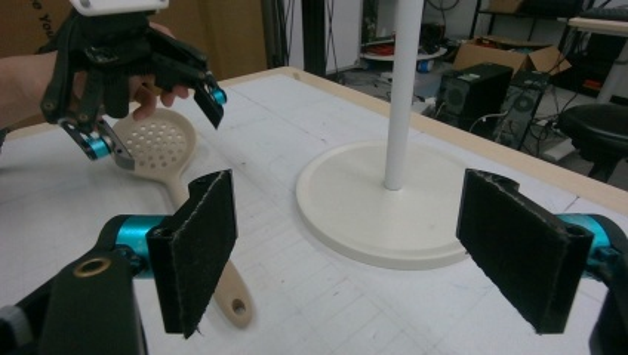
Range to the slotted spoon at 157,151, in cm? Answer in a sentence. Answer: The photo places the slotted spoon at 157,151 at a depth of 41.0cm.
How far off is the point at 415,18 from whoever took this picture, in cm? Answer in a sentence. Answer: The depth at the point at 415,18 is 25.4cm.
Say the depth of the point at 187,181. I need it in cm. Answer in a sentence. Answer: Looking through the camera, the point at 187,181 is about 38.6cm away.
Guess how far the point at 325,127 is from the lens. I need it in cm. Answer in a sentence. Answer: The estimated depth of the point at 325,127 from the camera is 49.5cm.
